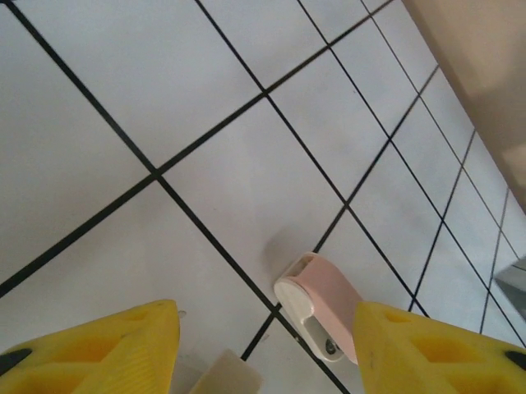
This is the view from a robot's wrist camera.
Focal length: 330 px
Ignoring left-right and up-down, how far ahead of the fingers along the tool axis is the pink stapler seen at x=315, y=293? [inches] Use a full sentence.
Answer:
Only counting the approach direction, the pink stapler seen at x=315, y=293 is forward of the fingertip plane by 2.3in.
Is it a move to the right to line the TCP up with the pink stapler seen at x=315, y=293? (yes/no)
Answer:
Yes
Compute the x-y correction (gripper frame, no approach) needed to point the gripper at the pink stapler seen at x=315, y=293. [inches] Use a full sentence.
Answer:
To center the pink stapler seen at x=315, y=293 on the tool axis, the gripper moves 1.0in right and 1.8in down.
